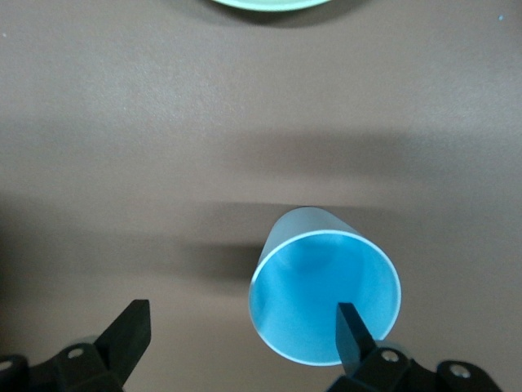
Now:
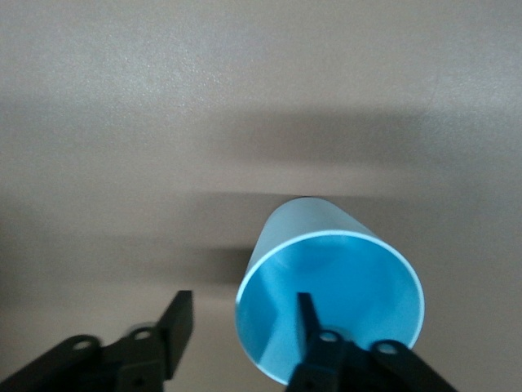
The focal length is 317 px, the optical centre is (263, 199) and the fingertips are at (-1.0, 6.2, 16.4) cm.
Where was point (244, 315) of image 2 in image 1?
[254, 300]
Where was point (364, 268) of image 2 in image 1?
[355, 266]
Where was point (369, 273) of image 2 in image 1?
[358, 271]
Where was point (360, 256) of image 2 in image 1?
[350, 254]
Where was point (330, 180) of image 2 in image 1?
[327, 192]
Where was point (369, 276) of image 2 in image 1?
[359, 273]
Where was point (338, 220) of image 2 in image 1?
[334, 224]
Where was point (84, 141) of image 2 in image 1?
[118, 158]
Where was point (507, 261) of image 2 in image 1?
[481, 264]
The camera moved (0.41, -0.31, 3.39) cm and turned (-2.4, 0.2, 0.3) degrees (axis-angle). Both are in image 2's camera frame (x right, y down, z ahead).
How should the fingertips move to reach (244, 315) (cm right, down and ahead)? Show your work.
Match in image 1: (254, 300)
Lens distortion: small
Corrected for the turn = (254, 300) rotated by (2.4, -0.2, -0.3) degrees = (253, 286)
Parallax in y = 286 − 315 = -29 px
Pixels from centre = 286 − 199 = 87 px
Depth = (focal length × move down − pixels from centre × move ahead) ÷ parallax = (317 × (-0.31) − 87 × 3.39) ÷ (-29) = (-98.27 − 294.93) ÷ (-29) = -393.2 ÷ (-29) = 13.6 cm
Right of the camera = (x − centre x) × depth ÷ focal length = (244 − 263) × 13.6 ÷ 317 = -0.8 cm
Down from the camera = (y − centre y) × depth ÷ focal length = (315 − 199) × 13.6 ÷ 317 = 5.0 cm
Offset = (right, down, depth) − fingertips = (-0.8, 5.0, 13.6) − (-1.0, 6.2, 16.4) = (0.2, -1.2, -2.8) cm
Between the fingers? maybe
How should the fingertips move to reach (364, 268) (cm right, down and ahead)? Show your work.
Match in image 1: (355, 266)
Lens distortion: small
Corrected for the turn = (355, 266) rotated by (2.4, -0.2, -0.3) degrees = (353, 252)
Parallax in y = 252 − 268 = -16 px
Pixels from centre = 252 − 199 = 53 px
Depth = (focal length × move down − pixels from centre × move ahead) ÷ parallax = (317 × (-0.31) − 53 × 3.39) ÷ (-16) = (-98.27 − 179.67) ÷ (-16) = -277.94 ÷ (-16) = 17.4 cm
Right of the camera = (x − centre x) × depth ÷ focal length = (364 − 263) × 17.4 ÷ 317 = 5.5 cm
Down from the camera = (y − centre y) × depth ÷ focal length = (268 − 199) × 17.4 ÷ 317 = 3.8 cm
Offset = (right, down, depth) − fingertips = (5.5, 3.8, 17.4) − (-1.0, 6.2, 16.4) = (6.5, -2.4, 1.0) cm
Between the fingers? no
